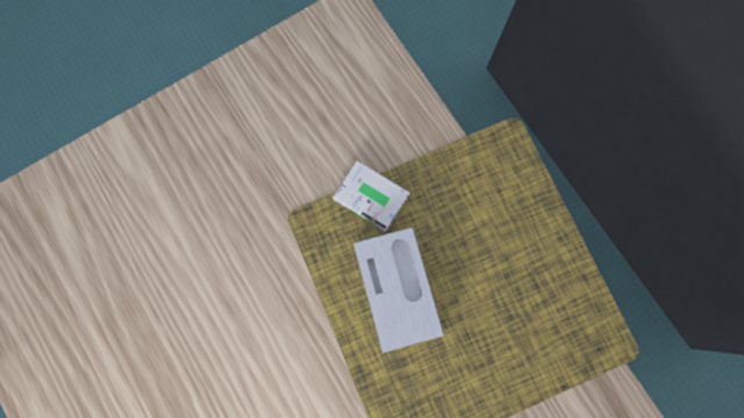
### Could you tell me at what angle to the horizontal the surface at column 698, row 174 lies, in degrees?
90°

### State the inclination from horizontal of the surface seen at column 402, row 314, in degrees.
0°

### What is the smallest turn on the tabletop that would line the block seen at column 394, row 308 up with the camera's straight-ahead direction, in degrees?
11°

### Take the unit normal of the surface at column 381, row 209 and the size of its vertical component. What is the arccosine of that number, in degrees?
0°

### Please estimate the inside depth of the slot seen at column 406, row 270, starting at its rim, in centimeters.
1.1 cm

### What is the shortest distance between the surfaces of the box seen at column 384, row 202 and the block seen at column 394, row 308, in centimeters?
0.7 cm

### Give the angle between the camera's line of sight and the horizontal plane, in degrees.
79°

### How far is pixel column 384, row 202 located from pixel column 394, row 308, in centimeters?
11.4 cm

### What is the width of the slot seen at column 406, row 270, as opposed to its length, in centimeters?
1.8 cm

